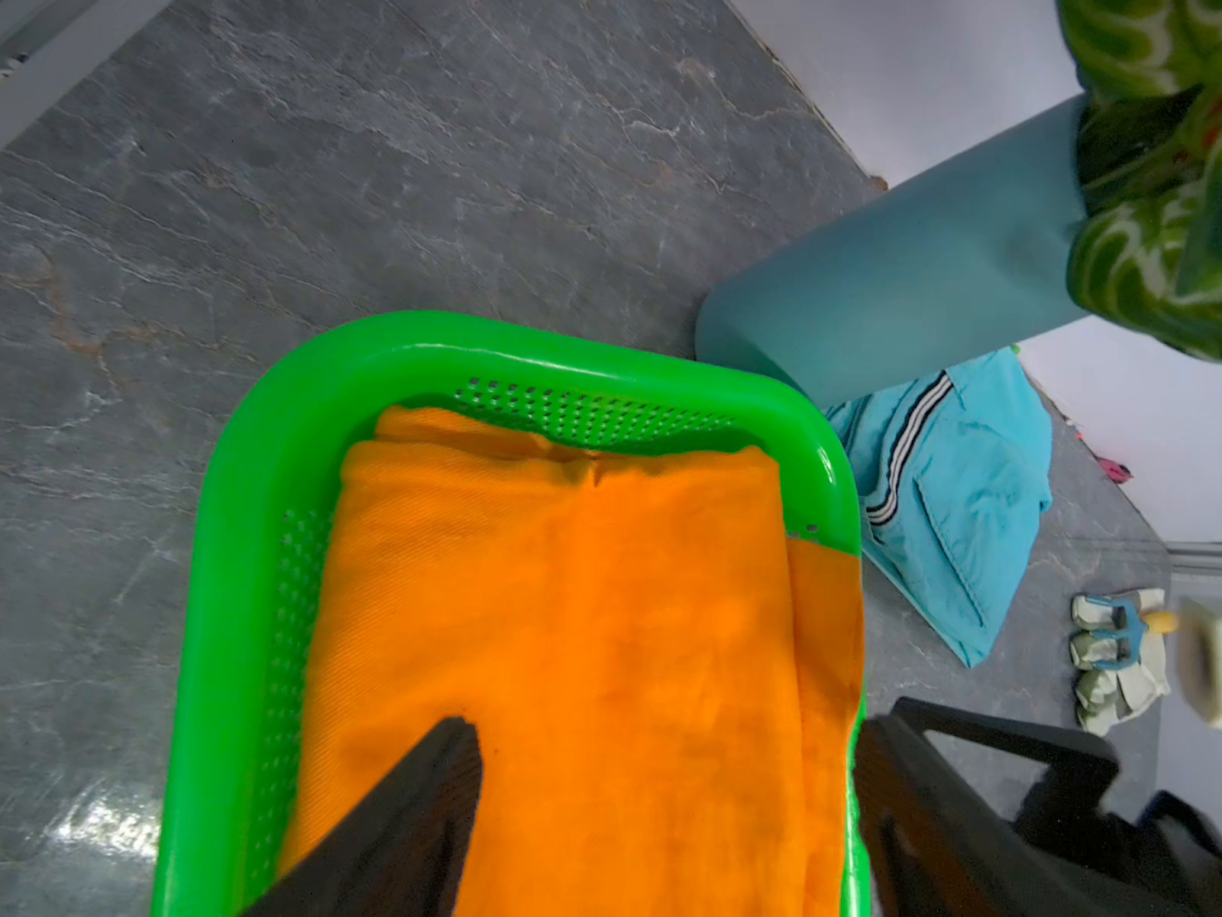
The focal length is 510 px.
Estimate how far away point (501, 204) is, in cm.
28.9
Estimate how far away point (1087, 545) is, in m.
0.613
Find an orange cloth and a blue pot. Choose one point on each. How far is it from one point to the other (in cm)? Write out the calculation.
Orange cloth: pixel (594, 603), depth ≈ 21.4 cm
Blue pot: pixel (930, 278), depth ≈ 20.7 cm
Difference in the image plane ≈ 18.4 cm
Depth difference = 21.4 - 20.7 = 0.7 cm
Distance = √(difference in the image plane² + depth difference²) = √(18.4² + 0.7²) = 18.4 cm
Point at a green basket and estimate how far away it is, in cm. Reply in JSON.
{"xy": [609, 399], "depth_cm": 21.6}
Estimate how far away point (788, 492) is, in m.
0.270
